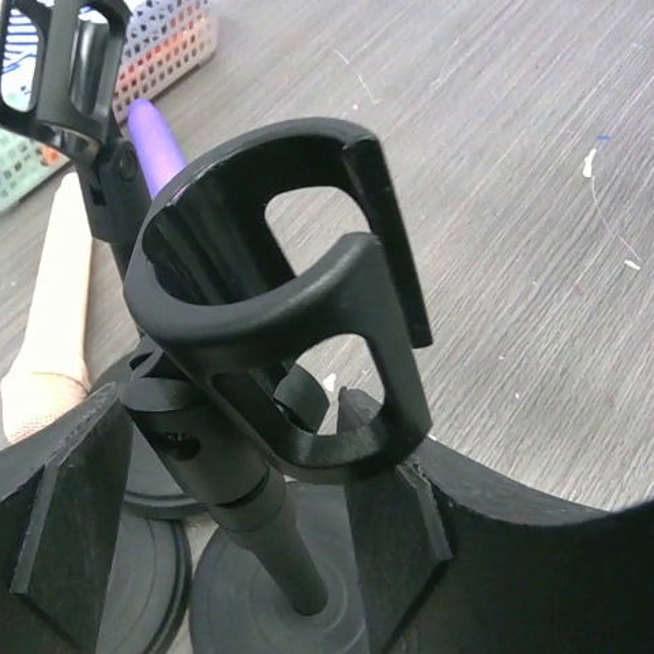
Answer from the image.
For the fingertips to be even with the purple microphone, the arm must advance 12.3 inches.
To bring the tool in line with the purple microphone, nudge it left.
